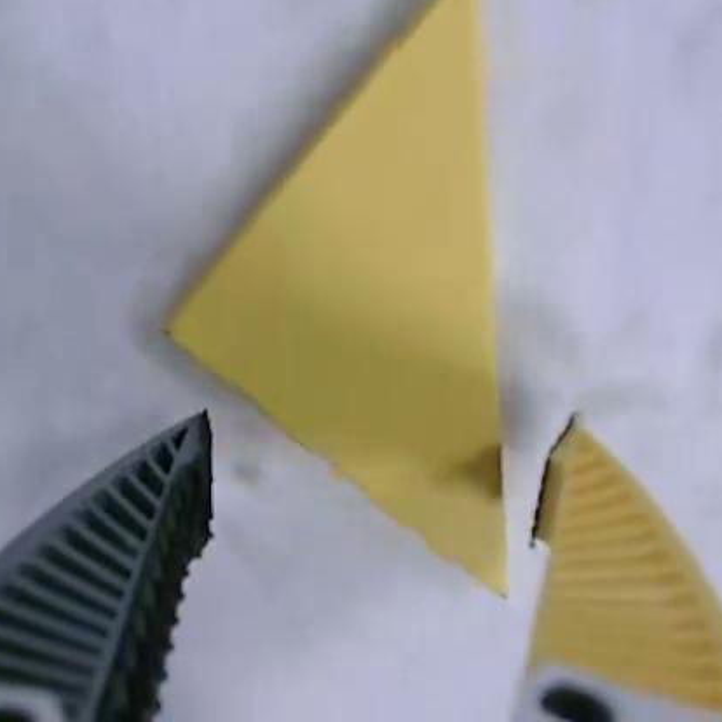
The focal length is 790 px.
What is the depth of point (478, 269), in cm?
11.9
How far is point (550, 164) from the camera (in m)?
0.120
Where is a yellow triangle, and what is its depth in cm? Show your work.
Position in the image: (346, 307)
Edges: (195, 286), (490, 272)
Size in pixels = √((490 - 195)² + (286 - 272)²) = 295 px
True size ≈ 4.5 cm
Distance = focal length · true size / size in pixels = 790 · 4.5 / 295 = 12.1 cm
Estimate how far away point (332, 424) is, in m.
0.123
